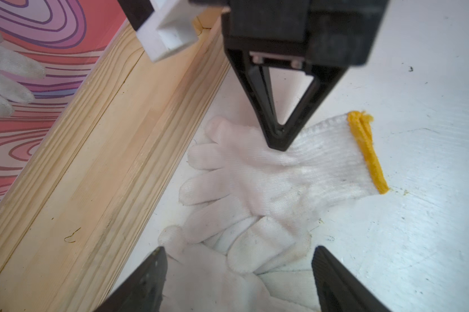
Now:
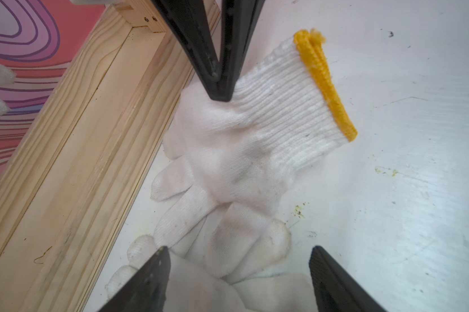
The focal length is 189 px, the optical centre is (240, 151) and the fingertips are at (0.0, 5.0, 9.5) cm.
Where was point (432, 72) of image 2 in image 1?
[444, 109]
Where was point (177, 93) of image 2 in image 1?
[207, 97]
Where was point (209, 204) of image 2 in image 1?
[242, 213]
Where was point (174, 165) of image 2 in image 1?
[209, 176]
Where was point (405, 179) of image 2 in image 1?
[414, 199]
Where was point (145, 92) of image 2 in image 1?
[183, 96]
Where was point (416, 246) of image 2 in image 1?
[420, 256]
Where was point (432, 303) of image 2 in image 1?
[429, 303]
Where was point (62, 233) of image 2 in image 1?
[103, 218]
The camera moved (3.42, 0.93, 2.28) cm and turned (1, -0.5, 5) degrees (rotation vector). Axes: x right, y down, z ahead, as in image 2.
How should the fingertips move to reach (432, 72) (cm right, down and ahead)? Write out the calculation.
Match in image 1: (444, 109)
Lens distortion: small, but non-square pixels can throw off triangulation
Depth ~ 15.3 cm
Right of the camera ~ 15.6 cm
Down from the camera ~ -6.0 cm
Offset = (right, down, depth) - fingertips = (15.6, -6.0, 15.3) - (0.0, 5.0, 9.5) = (15.6, -11.0, 5.8) cm
Would closing now pinch that exact spot? no
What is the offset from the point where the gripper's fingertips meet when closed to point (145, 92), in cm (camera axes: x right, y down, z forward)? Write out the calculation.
Match in image 1: (183, 96)
Lens distortion: small
Corrected for the turn = (183, 96) rotated by (-1, 0.5, -5) degrees = (181, 105)
Shift in x = 181 - 145 = 36 px
Pixels from centre = 181 - 240 = -59 px
Depth = (focal length * move right - pixels from centre * move ahead) / shift = (189 * 3.42 - (-59) * 2.28) / 36 = (646.38 - (-134.52)) / 36 = 780.9 / 36 = 21.7 cm
Right of the camera ~ -10.9 cm
Down from the camera ~ -6.3 cm
Offset = (right, down, depth) - fingertips = (-10.9, -6.3, 21.7) - (0.0, 5.0, 9.5) = (-10.9, -11.3, 12.2) cm
Would closing now pinch that exact spot? no
